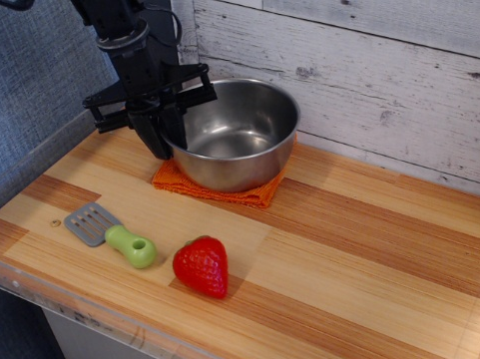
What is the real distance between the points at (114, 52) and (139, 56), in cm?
2.0
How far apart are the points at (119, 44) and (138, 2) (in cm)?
3.2
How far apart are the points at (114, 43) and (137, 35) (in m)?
0.018
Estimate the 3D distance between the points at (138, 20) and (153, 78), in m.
0.043
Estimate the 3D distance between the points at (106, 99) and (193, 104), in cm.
6.8
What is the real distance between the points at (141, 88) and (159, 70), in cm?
2.1
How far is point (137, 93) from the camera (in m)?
0.473
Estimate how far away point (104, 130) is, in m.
0.498
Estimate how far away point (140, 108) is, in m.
0.494
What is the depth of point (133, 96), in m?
0.474
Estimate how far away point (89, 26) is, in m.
0.443
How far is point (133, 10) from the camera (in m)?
0.439
